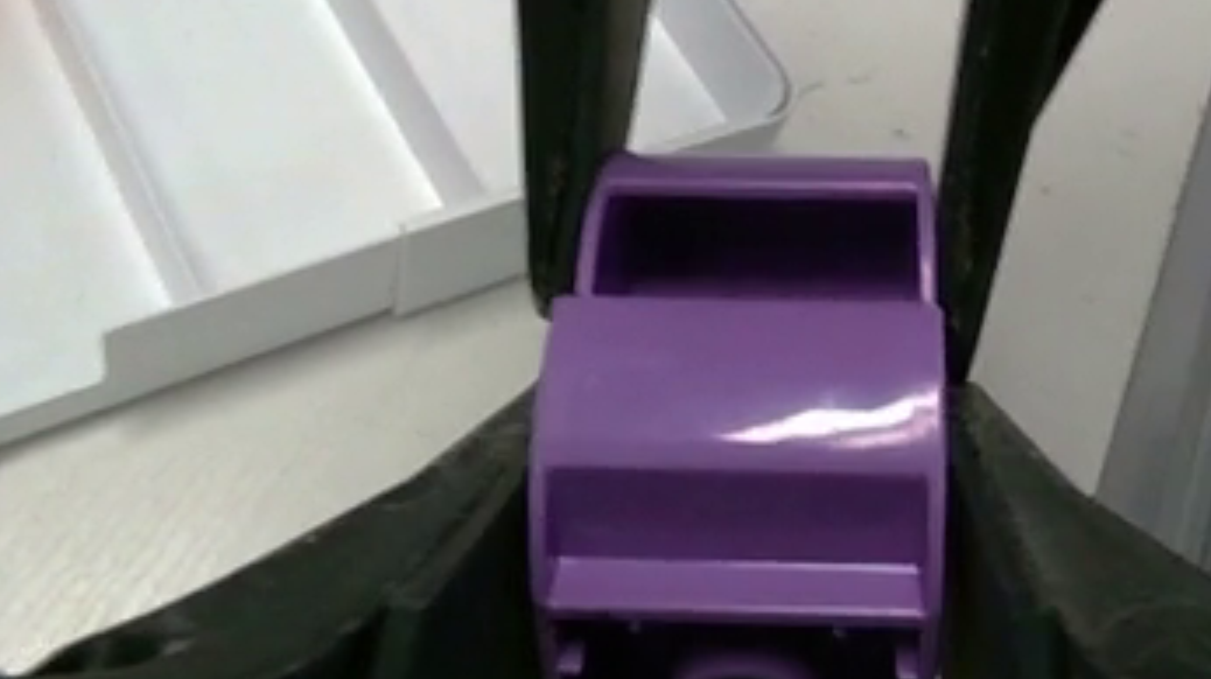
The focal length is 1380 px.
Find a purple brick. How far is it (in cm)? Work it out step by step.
Position in the image: (736, 449)
Edge pixels: (533, 516), (943, 516)
Apparent span = 943 - 533 = 410 px
True span ≈ 3.5 cm
Depth = focal length × true span / apparent span = 1380 × 3.5 / 410 = 11.8 cm
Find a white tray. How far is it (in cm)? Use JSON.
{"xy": [197, 127], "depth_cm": 39.8}
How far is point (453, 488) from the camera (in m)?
0.11
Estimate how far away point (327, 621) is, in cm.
8.2
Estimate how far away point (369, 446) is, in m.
0.36
